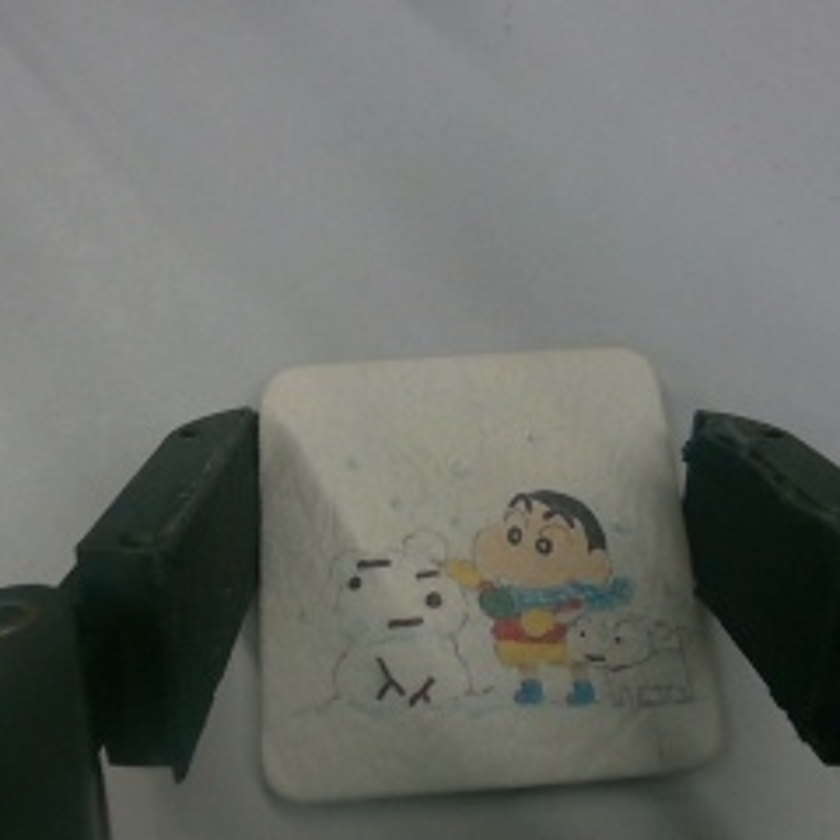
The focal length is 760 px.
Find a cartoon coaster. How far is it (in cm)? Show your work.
Position in the image: (484, 649)
Endpoints: (466, 360), (494, 786)
Span in pixels = sqrt((494 - 466)**2 + (786 - 360)**2) = 427 px
True span ~ 4.8 cm
Depth = focal length * true span / span in pixels = 760 * 4.8 / 427 = 8.5 cm
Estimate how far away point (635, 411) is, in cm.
9.1
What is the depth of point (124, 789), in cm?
8.9
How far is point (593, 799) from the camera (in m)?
0.08
